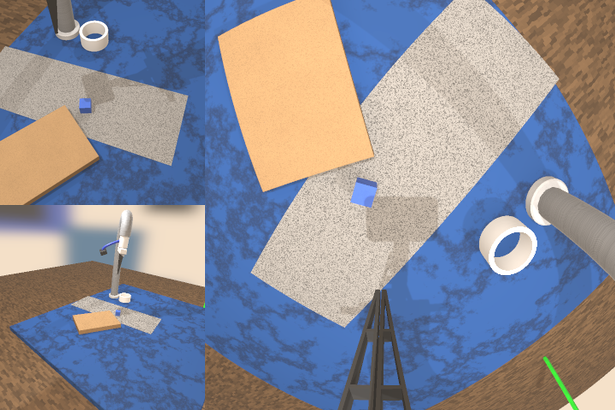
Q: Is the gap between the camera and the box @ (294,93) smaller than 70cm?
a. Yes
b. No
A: a
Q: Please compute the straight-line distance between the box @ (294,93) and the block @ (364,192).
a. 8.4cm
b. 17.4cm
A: b
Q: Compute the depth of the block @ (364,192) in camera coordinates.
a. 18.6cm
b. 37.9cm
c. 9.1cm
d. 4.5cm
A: b
